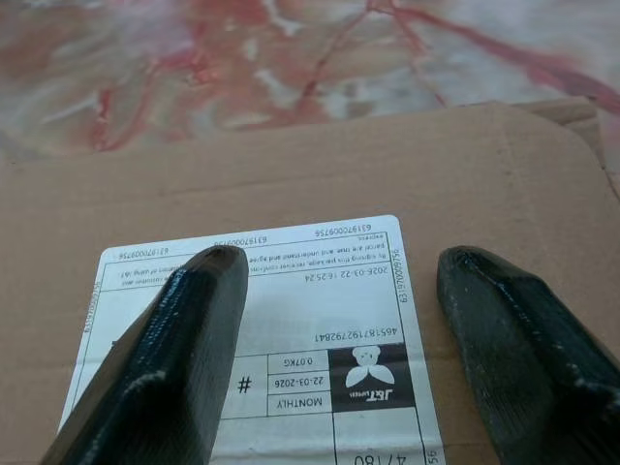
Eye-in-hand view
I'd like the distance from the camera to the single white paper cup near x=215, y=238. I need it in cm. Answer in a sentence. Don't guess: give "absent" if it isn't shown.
absent
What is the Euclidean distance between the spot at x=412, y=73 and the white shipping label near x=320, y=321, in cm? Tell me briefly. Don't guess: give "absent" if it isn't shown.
Approximately 13.1cm.
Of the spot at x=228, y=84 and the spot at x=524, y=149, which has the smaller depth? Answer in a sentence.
The spot at x=524, y=149 is closer to the camera.
